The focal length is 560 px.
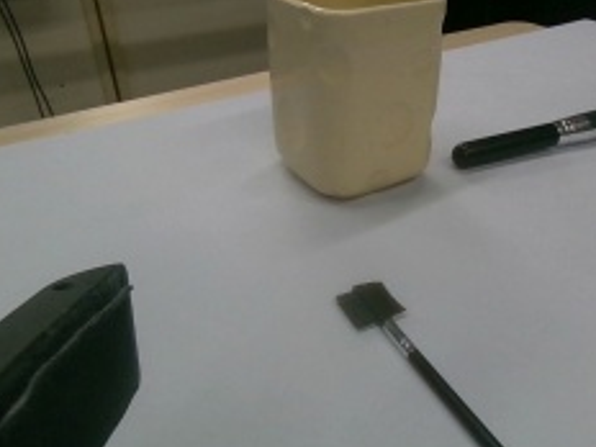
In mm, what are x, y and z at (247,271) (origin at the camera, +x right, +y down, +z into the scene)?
(-25, 24, 283)

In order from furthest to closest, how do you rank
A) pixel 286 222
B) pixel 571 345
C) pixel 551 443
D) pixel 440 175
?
pixel 440 175 → pixel 286 222 → pixel 571 345 → pixel 551 443

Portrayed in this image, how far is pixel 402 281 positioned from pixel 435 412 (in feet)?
0.255

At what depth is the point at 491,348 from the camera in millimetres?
231

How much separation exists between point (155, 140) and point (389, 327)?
0.805 ft

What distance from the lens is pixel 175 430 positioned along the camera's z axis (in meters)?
0.205

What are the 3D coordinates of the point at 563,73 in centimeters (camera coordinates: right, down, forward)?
(24.8, -14.0, 50.8)

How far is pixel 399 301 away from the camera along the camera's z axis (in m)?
0.258

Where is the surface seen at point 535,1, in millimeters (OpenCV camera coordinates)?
(579, -539, 1337)

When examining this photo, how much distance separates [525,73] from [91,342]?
518mm

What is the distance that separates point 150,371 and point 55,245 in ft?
0.380

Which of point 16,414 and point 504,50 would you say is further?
point 504,50

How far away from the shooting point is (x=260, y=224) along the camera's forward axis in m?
0.316

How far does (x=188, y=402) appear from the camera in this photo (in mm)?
215

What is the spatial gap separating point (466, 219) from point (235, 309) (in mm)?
143

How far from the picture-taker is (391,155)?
32.4 cm

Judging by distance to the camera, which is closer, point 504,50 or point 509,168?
point 509,168

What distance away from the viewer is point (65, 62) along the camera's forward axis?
1410 millimetres

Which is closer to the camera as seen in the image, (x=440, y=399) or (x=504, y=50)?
(x=440, y=399)

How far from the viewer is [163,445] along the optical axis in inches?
7.87

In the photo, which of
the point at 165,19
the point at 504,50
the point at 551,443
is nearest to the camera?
the point at 551,443

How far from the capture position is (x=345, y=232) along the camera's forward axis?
0.306m

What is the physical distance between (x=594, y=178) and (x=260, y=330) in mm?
242
